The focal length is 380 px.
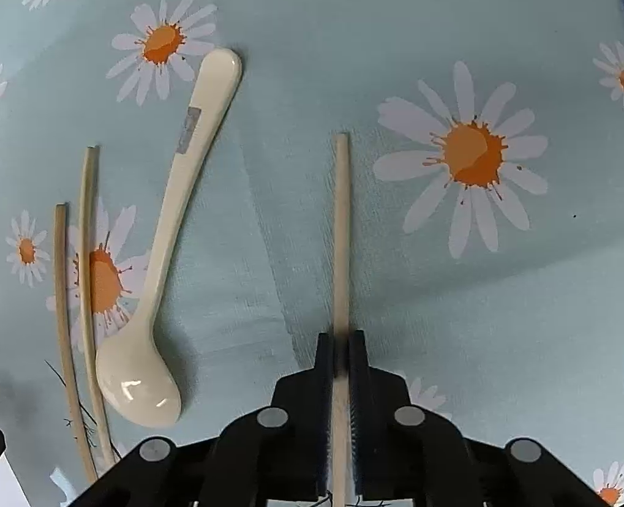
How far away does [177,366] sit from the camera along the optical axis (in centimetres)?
13.7

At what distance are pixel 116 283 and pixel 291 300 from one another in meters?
0.074

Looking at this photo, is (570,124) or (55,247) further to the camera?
(55,247)

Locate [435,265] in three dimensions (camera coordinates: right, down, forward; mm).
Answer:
(41, 4, 122)

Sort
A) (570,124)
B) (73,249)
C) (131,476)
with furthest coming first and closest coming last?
(73,249) > (570,124) > (131,476)

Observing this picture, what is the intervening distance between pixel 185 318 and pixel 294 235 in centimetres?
5.2

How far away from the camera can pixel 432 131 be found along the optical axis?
0.120 meters

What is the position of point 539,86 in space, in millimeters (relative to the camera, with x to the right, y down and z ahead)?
(85, -64, 113)

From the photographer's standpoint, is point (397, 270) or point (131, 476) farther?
point (397, 270)

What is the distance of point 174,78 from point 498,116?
0.410 ft

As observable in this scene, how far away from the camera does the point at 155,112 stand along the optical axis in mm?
134

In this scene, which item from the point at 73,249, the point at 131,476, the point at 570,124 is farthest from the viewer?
the point at 73,249

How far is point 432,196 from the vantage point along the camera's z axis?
0.121m

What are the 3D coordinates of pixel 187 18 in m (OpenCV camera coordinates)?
(-0.055, -0.099, 0.131)

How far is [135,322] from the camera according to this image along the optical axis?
130mm

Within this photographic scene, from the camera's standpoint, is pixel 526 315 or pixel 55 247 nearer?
pixel 526 315

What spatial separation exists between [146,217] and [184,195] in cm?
2.0

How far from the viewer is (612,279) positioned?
0.369ft

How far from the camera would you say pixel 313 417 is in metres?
0.080

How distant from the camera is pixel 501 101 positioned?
11.6 centimetres

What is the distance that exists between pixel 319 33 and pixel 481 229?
0.093m

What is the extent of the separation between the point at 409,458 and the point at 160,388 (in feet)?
0.322

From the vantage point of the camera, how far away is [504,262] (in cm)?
11.9
